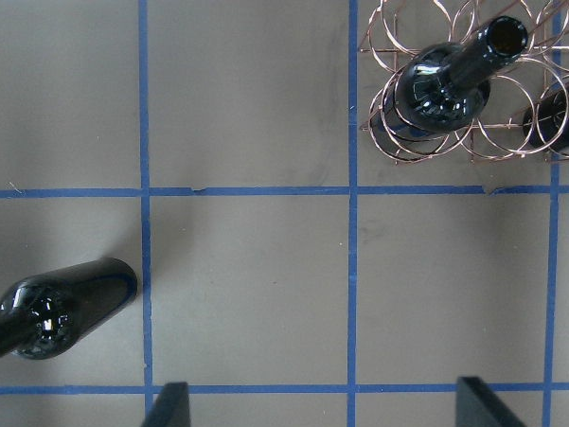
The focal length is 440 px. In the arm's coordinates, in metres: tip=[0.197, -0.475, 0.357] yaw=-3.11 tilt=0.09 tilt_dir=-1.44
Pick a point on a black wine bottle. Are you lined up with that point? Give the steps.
Black wine bottle: pixel (48, 310)
Going straight down, the gripper lands at: (301, 273)
Error right in the picture: about -0.210 m
Error up in the picture: about -0.007 m
Picture right, in the arm's axes = (cos(yaw), sin(yaw)) = (cos(-3.11), sin(-3.11)) = (-1.000, -0.032)
Picture up, in the arm's axes = (-sin(yaw), cos(yaw)) = (0.032, -1.000)
Move = error right * picture right + error up * picture up = -0.210 * (-1.000, -0.032) + (-0.007) * (0.032, -1.000) = (0.210, 0.014) m
Goal = tip + move = (0.197, -0.475) + (0.210, 0.014) = (0.407, -0.461) m
Distance to move = sqrt(0.210^2 + 0.014^2) = 0.210 m
Lined up (within 0.02 m)? 0.210 >= 0.02, so no
